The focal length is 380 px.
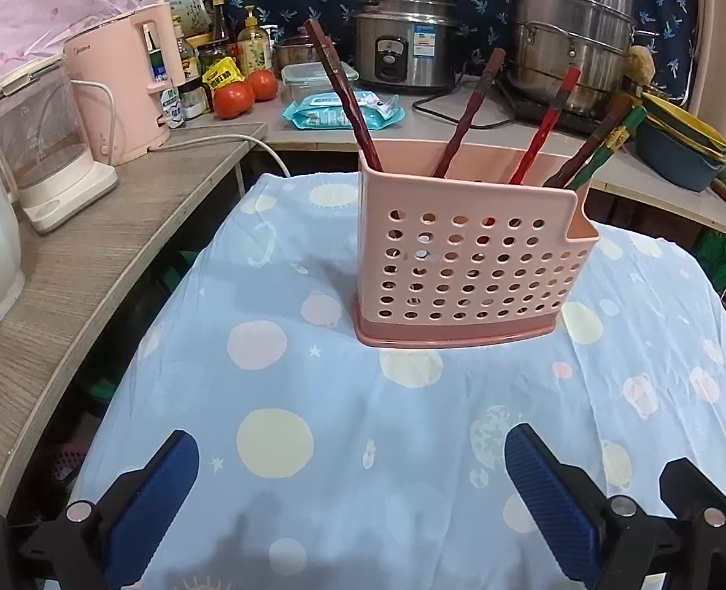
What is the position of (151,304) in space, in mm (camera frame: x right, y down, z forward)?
(-215, 7, 343)

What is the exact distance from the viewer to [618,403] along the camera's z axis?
25.5 centimetres

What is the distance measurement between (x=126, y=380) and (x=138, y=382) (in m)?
0.016

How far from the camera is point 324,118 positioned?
0.573 meters

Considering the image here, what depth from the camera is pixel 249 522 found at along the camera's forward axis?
7.65 inches

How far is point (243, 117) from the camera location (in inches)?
26.06

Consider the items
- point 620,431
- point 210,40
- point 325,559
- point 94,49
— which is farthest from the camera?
point 210,40

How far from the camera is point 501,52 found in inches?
8.18

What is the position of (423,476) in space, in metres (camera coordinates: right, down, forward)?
(0.040, 0.116, 0.221)

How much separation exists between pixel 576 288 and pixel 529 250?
0.162 metres

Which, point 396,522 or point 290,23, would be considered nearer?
point 396,522

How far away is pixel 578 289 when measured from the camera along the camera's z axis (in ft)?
1.153

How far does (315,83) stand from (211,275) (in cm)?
48.9

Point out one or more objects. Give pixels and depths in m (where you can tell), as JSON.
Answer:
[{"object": "blue dotted tablecloth", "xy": [322, 398], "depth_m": 0.259}, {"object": "pink kettle", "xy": [119, 86], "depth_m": 0.411}, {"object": "steel steamer pot", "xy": [567, 29], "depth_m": 0.502}, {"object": "wooden counter", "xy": [60, 289], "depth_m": 0.278}, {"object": "glass kettle", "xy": [48, 160]}, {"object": "pink perforated utensil holder", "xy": [461, 264], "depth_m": 0.242}]

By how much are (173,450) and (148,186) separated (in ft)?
1.419

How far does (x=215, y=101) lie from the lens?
63.3 centimetres

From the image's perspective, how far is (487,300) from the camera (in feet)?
0.893

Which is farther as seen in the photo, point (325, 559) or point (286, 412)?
point (286, 412)
